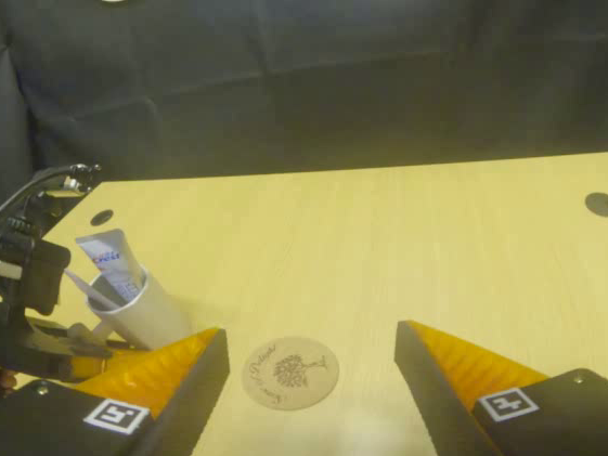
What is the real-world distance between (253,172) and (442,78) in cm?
43.5

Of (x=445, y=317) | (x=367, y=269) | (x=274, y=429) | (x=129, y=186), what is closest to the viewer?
(x=274, y=429)

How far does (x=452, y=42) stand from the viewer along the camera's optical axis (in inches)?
16.04

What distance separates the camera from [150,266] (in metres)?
0.47

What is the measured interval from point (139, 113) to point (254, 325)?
2.048 feet

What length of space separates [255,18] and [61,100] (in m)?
0.64

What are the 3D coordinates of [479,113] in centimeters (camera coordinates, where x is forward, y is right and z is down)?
(47.3, 28.1, -19.6)

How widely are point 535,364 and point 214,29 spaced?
72.7 cm

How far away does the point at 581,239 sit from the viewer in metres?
0.32

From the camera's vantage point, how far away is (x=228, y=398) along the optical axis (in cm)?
29.3

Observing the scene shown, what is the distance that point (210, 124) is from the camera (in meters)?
0.67

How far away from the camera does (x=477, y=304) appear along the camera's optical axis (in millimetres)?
311

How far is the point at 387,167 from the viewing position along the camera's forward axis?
23.56 inches

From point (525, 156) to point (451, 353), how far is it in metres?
0.53

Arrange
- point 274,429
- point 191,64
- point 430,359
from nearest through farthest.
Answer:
point 430,359 → point 274,429 → point 191,64

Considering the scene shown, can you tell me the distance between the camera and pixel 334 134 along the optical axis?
1.950ft

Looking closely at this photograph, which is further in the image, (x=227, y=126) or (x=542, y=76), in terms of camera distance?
(x=227, y=126)

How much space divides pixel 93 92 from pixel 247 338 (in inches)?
30.04

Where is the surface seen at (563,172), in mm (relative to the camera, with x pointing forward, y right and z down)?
(412, 391, -75)

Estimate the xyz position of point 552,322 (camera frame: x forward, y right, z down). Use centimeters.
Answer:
(26.1, 23.4, 11.5)

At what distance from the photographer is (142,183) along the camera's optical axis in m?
0.71

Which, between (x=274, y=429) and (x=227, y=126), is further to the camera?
(x=227, y=126)

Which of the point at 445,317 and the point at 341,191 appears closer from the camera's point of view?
the point at 445,317
